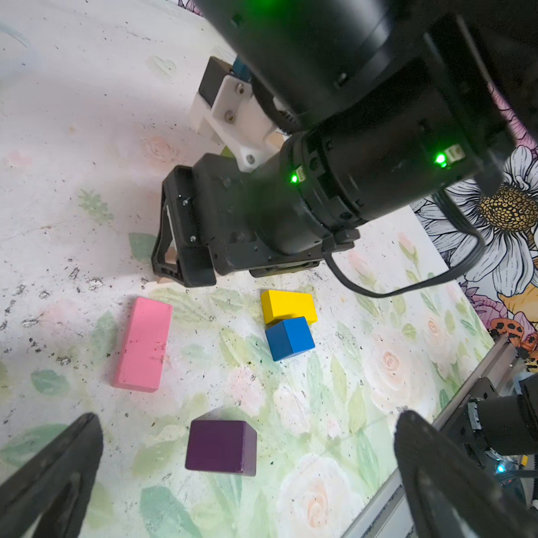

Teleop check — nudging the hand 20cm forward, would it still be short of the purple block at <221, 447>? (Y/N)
N
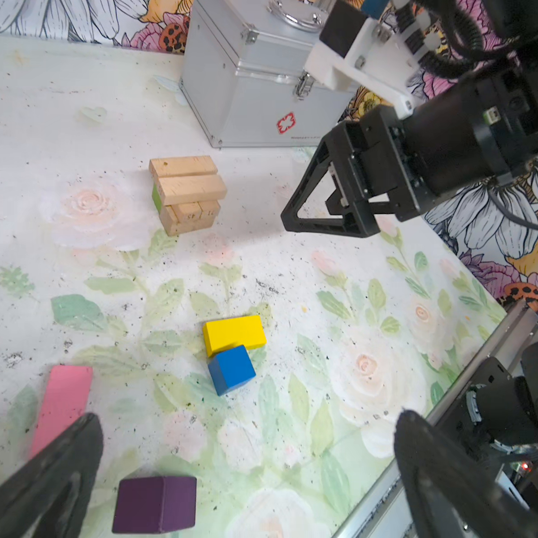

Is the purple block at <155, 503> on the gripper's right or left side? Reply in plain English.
For alignment with the purple block at <155, 503>, the direction of travel is left.
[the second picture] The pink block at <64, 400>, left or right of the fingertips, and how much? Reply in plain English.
To line the gripper up with the pink block at <64, 400>, it needs to move 13.7cm left.
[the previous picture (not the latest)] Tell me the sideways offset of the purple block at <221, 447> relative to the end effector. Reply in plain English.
The lateral shift required before the jaws line up with the purple block at <221, 447> is 1.9cm left.
